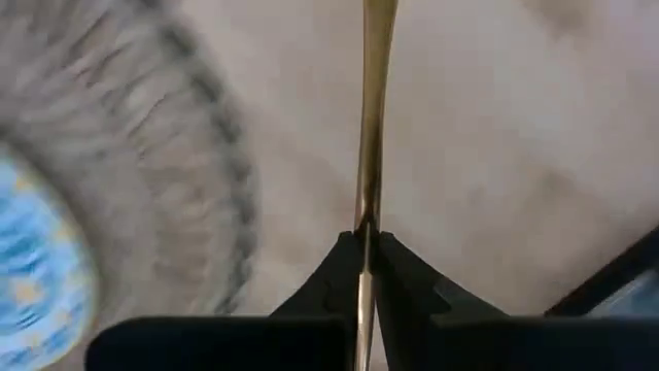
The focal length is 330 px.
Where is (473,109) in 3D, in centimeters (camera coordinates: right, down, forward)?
(8.5, -4.7, 20.0)

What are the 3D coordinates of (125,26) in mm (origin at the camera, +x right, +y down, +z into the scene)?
(-113, -88, 181)

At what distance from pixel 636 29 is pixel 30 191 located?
0.36 metres

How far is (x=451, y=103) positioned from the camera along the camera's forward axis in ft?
0.65

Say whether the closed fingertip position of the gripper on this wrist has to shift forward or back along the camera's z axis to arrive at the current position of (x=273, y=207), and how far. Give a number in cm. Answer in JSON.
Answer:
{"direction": "forward", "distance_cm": 11.4}

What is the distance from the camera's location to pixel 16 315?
238 millimetres

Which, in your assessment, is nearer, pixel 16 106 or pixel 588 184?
pixel 16 106

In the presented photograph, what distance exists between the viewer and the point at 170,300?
0.24 metres

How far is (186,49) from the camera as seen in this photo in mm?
186

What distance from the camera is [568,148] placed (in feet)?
0.69

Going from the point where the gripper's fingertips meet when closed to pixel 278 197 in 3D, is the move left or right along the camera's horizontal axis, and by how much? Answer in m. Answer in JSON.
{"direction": "left", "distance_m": 0.045}

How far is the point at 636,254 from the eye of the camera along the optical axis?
0.23 metres

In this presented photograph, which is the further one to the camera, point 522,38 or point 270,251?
point 270,251

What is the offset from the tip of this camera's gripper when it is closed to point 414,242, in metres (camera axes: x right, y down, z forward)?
(0.047, 0.020, 0.124)

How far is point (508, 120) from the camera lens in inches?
7.96

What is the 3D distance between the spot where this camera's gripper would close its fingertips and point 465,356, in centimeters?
6.6

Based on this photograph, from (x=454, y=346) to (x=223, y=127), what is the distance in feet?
0.60

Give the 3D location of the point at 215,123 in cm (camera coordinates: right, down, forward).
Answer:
(-6.9, -3.8, 19.9)

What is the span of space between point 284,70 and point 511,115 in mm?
138

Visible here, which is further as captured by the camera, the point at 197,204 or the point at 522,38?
the point at 197,204

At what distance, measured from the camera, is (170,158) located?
207 millimetres

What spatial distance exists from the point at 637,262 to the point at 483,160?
13.3cm

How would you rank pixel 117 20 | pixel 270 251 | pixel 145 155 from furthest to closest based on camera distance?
pixel 270 251
pixel 145 155
pixel 117 20

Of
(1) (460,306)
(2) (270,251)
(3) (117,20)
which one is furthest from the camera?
(2) (270,251)

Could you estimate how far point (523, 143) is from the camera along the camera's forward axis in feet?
0.68

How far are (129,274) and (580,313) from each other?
0.32 metres

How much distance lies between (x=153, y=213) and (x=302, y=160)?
105 mm
